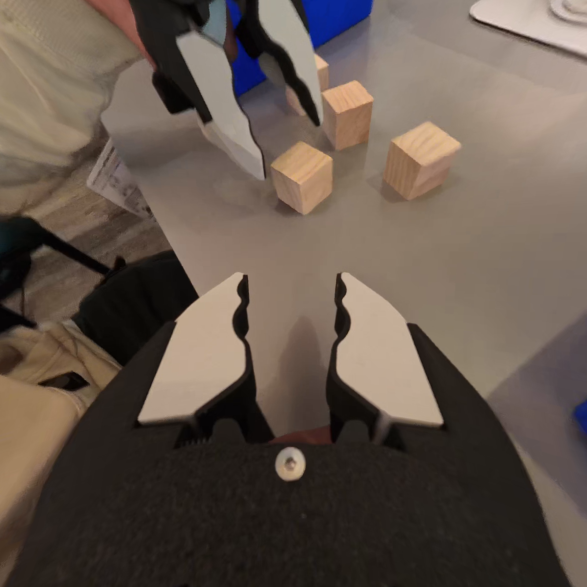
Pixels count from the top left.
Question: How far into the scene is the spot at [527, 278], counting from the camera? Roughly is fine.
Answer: roughly 19 centimeters

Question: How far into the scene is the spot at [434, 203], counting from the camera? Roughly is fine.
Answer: roughly 22 centimeters

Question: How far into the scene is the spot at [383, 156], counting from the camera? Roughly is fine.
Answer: roughly 26 centimeters

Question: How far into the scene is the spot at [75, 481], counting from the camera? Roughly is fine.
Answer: roughly 5 centimeters

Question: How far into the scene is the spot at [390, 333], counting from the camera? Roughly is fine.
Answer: roughly 9 centimeters

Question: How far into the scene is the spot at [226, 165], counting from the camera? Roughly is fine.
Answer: roughly 28 centimeters

